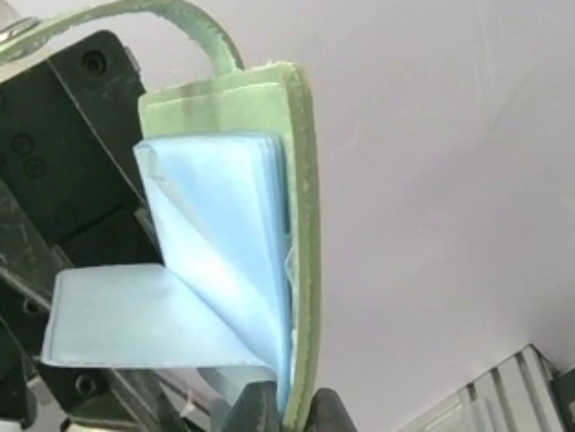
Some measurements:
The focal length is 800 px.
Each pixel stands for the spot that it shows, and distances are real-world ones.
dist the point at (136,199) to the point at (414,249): 50.3 cm.
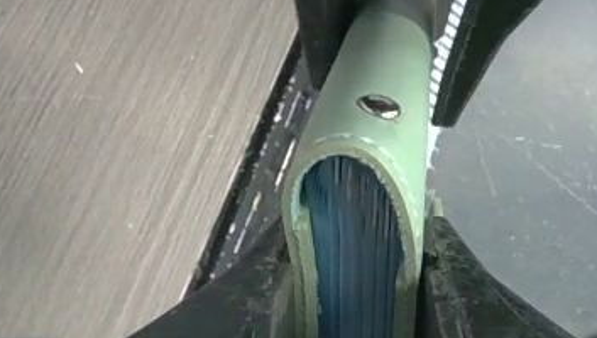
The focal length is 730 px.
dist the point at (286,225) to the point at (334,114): 1.8 cm.
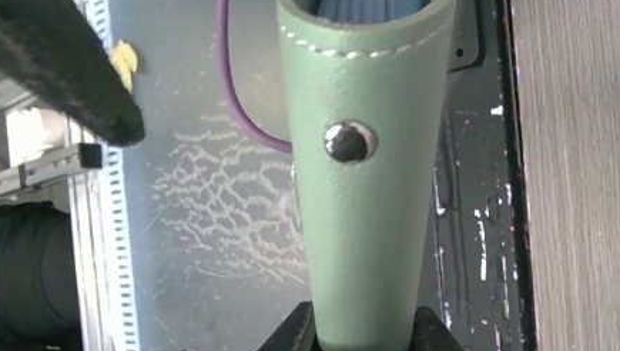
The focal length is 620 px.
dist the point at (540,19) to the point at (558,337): 20.9 cm.
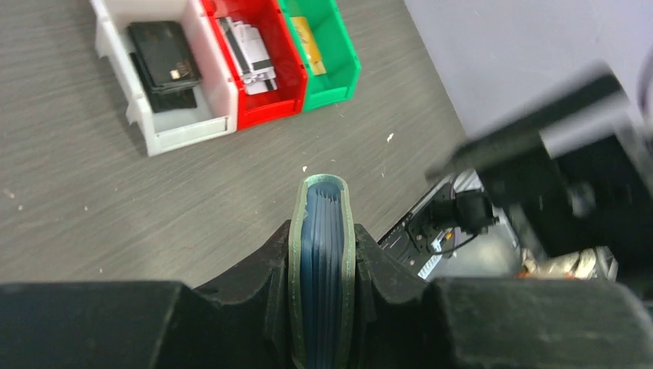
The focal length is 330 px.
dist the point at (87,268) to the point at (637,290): 48.3 cm.
